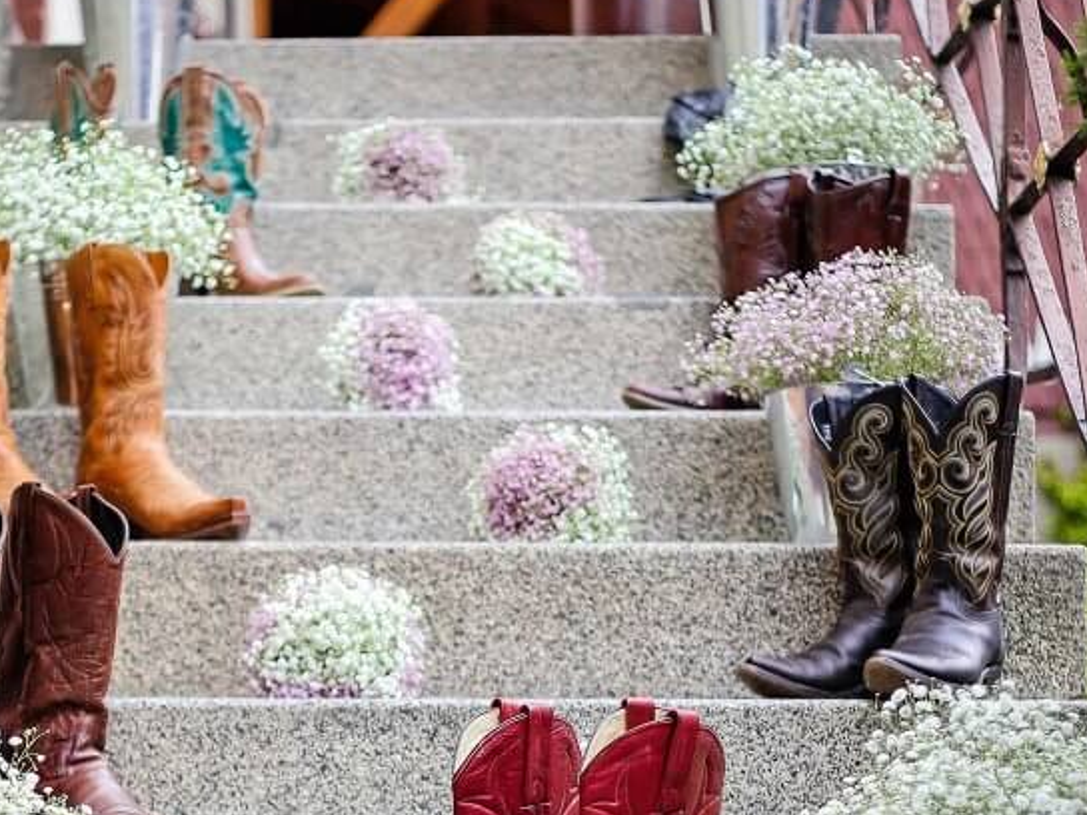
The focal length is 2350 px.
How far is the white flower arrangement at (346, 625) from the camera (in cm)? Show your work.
Endpoints: (246, 636), (427, 636)
Real span ≈ 22.6 cm
Apparent span = 427 - 246 = 181 px
Depth = focal length × real span / apparent span = 2350 × 22.6 / 181 = 293.4 cm
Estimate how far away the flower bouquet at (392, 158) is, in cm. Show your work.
Endpoints: (336, 157), (464, 169)
Real span ≈ 24.0 cm
Apparent span = √((464 - 336)² + (169 - 157)²) = 129 px
Depth = focal length × real span / apparent span = 2350 × 24.0 / 129 = 437.2 cm
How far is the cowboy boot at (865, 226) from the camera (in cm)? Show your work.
Endpoints: (804, 220), (910, 220)
Real span ≈ 16.4 cm
Apparent span = 910 - 804 = 106 px
Depth = focal length × real span / apparent span = 2350 × 16.4 / 106 = 363.6 cm
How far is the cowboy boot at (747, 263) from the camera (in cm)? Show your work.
Endpoints: (791, 170), (678, 411)
Real span ≈ 41.7 cm
Apparent span = √((791 - 678)² + (411 - 170)²) = 266 px
Depth = focal length × real span / apparent span = 2350 × 41.7 / 266 = 368.4 cm
